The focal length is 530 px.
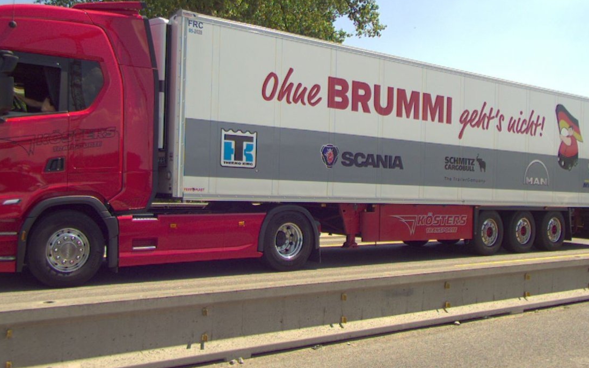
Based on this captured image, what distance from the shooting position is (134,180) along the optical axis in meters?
7.71

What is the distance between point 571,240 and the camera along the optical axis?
15.7 metres

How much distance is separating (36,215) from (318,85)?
17.3ft

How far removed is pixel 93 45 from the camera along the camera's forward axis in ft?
24.2

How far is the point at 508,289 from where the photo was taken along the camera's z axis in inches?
269

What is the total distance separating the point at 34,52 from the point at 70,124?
1030mm

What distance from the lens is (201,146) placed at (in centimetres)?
825

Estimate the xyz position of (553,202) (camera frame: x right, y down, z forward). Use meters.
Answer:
(6.55, 0.45, 14.10)

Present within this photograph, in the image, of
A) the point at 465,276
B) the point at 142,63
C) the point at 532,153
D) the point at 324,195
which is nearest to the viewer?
the point at 465,276

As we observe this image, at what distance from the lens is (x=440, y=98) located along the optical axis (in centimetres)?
1157

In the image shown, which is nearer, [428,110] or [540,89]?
[428,110]

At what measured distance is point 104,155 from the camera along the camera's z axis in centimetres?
741

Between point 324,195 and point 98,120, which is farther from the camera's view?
point 324,195

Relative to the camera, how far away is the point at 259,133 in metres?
8.90

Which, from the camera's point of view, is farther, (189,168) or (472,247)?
(472,247)

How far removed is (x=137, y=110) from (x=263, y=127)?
2.20 m

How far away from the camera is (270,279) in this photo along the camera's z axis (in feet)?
26.6

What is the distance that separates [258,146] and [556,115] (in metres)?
9.04

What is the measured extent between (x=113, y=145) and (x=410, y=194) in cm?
617

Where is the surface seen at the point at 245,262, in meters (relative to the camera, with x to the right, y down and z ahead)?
(-0.90, 1.35, 9.45)

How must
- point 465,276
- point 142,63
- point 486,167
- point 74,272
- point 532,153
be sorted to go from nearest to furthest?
point 465,276 → point 74,272 → point 142,63 → point 486,167 → point 532,153

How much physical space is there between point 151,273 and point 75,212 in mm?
1534

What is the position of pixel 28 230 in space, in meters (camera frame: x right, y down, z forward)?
(-3.62, 0.61, 6.89)
